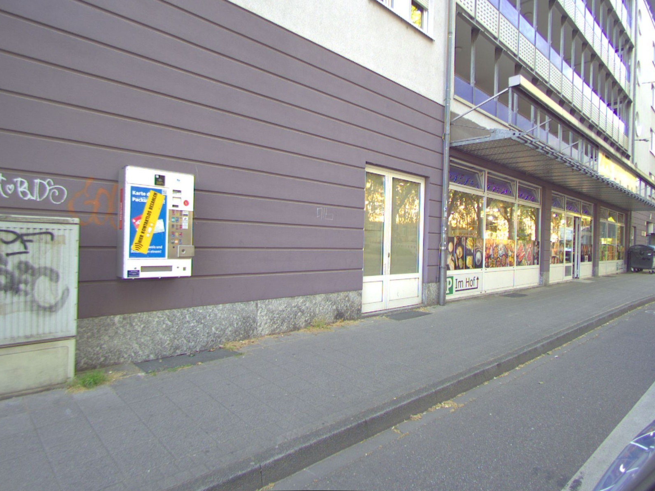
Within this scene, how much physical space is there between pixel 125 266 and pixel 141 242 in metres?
0.27

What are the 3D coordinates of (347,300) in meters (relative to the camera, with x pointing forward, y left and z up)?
(6.32, -0.31, -0.83)

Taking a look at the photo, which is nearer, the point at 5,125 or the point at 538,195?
the point at 5,125

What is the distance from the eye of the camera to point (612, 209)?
19517 mm

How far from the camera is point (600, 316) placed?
795 cm

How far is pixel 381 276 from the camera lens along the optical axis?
23.3 ft

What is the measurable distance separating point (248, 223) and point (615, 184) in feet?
44.1

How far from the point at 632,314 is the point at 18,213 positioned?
11112mm

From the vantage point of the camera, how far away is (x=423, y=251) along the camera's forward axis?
803cm

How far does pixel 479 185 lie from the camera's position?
383 inches

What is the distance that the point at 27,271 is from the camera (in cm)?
313

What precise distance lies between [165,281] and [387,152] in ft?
13.9

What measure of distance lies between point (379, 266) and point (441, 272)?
1.80 meters

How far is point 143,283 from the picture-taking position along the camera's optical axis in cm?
411

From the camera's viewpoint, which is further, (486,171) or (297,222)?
(486,171)

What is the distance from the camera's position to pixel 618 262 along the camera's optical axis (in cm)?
2024

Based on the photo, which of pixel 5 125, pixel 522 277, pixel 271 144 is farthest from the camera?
pixel 522 277

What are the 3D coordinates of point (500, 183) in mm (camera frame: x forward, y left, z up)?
(12575, -5287, 1850)

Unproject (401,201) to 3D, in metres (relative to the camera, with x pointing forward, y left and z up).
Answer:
(7.55, -1.37, 0.78)

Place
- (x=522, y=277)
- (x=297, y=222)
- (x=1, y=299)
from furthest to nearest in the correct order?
(x=522, y=277), (x=297, y=222), (x=1, y=299)

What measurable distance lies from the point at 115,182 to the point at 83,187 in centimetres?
28

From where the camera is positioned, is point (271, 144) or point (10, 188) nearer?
point (10, 188)

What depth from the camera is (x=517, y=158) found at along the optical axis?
31.9 ft
